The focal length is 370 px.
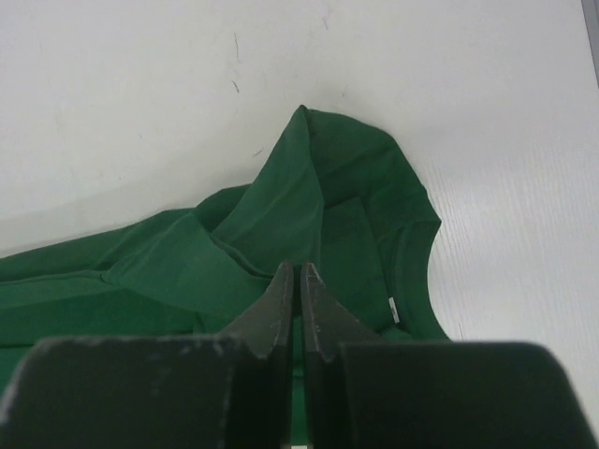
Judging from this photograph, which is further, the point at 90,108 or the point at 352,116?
the point at 90,108

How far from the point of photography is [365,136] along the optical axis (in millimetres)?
319

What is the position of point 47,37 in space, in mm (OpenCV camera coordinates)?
(-300, -226, 424)

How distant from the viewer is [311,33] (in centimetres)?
34.9

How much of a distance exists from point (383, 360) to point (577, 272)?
13.92 inches

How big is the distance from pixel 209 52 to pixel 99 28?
144 mm

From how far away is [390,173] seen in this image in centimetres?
31.3

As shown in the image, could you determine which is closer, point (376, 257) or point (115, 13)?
point (376, 257)

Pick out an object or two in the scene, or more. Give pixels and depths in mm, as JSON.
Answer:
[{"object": "little white neck label", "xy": [394, 311], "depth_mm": 322}]

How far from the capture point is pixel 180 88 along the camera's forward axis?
15.23 inches

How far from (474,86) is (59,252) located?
1.488 ft

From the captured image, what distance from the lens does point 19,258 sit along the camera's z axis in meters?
0.404

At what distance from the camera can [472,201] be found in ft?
1.032

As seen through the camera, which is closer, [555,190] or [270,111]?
[555,190]

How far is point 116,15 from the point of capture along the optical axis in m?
0.402

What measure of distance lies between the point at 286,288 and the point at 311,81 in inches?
11.34

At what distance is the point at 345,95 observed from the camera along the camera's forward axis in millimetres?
343

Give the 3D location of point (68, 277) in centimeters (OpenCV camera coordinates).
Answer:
(-24.7, 5.2, 38.2)
